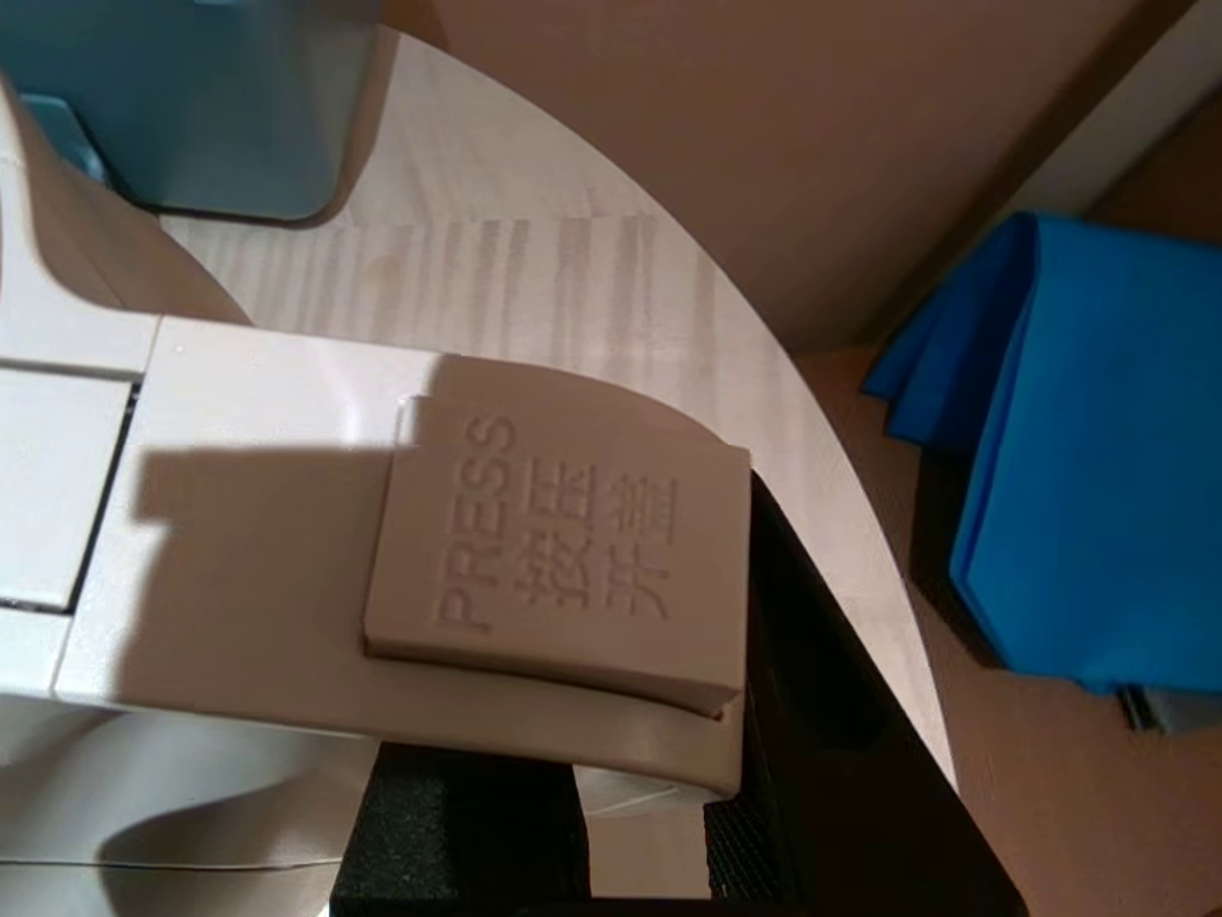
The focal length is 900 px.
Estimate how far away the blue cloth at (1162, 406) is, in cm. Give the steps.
Physical size: about 24.8 cm
Edge pixels: (1107, 691), (1194, 244)
Apparent size = sqrt((1194 - 1107)^2 + (691 - 244)^2) = 455 px
Distance from the camera = focal length * physical size / apparent size = 900 * 24.8 / 455 = 49.1 cm
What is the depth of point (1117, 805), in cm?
52.2
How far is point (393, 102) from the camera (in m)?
0.300
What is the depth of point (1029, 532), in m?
0.460
